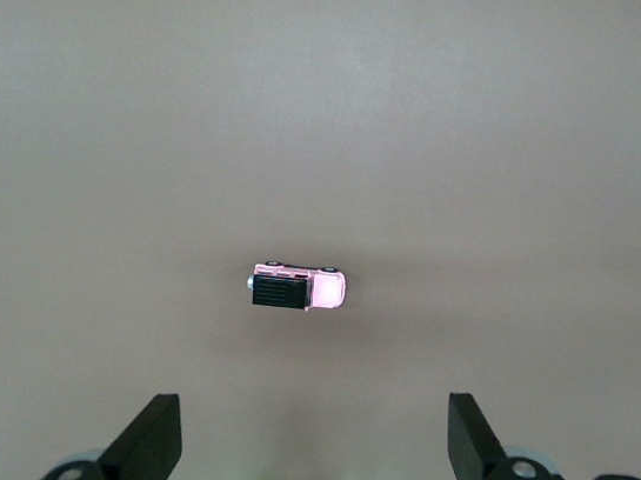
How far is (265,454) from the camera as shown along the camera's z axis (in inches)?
28.19

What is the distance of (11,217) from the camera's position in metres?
0.673

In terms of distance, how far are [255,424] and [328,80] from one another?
0.515 meters

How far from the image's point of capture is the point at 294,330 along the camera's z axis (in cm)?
67.1

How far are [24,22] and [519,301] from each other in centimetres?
77.2

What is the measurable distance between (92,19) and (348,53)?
34.2 centimetres

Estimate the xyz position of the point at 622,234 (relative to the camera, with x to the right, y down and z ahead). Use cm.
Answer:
(41.5, -0.7, 60.0)

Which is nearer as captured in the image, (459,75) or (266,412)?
(459,75)

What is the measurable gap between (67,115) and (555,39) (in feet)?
2.157

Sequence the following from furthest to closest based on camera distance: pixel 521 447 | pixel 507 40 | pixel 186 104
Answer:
pixel 521 447
pixel 186 104
pixel 507 40

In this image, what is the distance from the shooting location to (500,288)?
0.631 metres

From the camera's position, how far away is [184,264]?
0.665 m

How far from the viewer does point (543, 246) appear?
61.3 centimetres

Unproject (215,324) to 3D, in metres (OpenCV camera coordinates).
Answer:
(-0.153, 0.123, 0.680)

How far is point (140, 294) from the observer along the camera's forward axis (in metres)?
0.680

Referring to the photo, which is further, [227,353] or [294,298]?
[227,353]

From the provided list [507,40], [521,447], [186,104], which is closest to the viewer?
[507,40]

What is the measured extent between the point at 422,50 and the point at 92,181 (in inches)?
19.16

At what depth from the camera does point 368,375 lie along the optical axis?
67.5 cm

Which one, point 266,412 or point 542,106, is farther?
point 266,412

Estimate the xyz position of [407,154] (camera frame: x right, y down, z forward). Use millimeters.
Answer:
(117, -115, 606)

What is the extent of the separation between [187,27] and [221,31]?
45 millimetres

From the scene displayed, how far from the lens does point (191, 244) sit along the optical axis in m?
0.658
